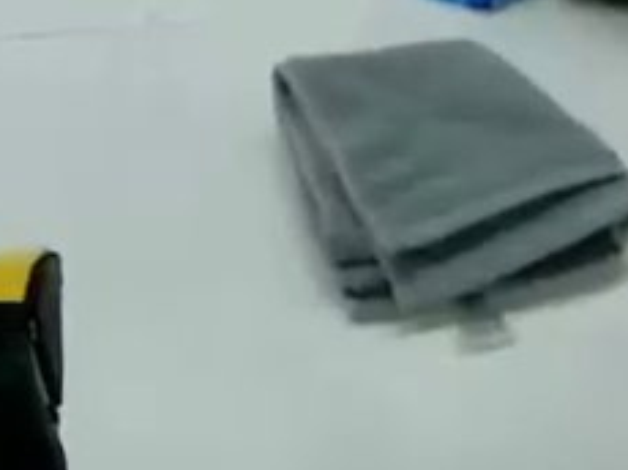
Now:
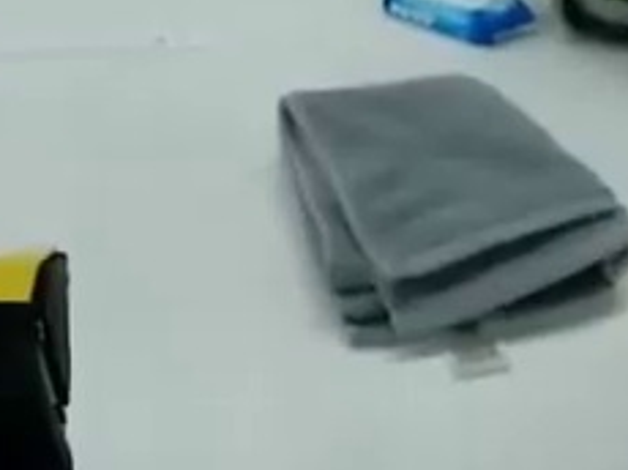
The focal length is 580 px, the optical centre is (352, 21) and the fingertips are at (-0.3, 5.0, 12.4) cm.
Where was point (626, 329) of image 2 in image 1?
out of view
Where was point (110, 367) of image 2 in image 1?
[107, 353]
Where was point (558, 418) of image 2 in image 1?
[567, 392]
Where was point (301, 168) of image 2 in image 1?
[298, 138]
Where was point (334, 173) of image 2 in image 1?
[331, 143]
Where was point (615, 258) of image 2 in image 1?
[623, 222]
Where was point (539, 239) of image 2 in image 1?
[544, 204]
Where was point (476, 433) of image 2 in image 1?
[480, 412]
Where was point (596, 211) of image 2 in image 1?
[602, 176]
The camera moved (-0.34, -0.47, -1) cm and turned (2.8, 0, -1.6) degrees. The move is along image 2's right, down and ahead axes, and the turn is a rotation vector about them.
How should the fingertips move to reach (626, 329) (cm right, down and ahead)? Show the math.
In image 1: out of view, so can't triangulate
Depth by eye ≈ 25.3 cm
Right of the camera ≈ 14.7 cm
Down from the camera ≈ 16.4 cm
From the fingertips = (right, down, depth) - fingertips = (14.7, 16.4, 25.3) - (-0.3, 5.0, 12.4) = (15.0, 11.4, 12.9) cm
Would closing now pinch that exact spot? no
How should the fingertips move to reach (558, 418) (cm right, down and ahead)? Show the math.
In image 1: (567, 392)
Lens distortion: too large to triangulate
Depth by eye ≈ 20.2 cm
Right of the camera ≈ 9.2 cm
Down from the camera ≈ 17.7 cm
From the fingertips = (right, down, depth) - fingertips = (9.2, 17.7, 20.2) - (-0.3, 5.0, 12.4) = (9.5, 12.7, 7.8) cm
Would closing now pinch that exact spot? no
